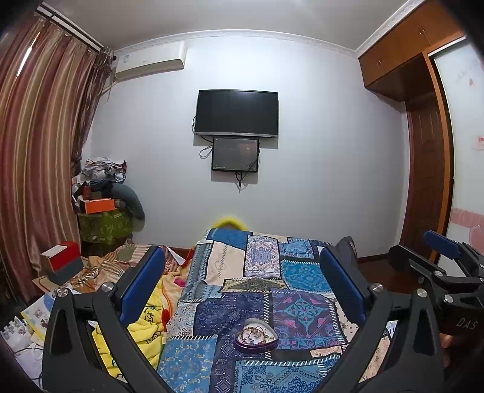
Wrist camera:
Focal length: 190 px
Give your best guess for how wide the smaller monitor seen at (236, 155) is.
~41.4 cm.
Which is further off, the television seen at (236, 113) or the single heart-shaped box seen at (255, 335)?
The television.
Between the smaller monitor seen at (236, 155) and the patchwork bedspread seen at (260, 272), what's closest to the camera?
The patchwork bedspread.
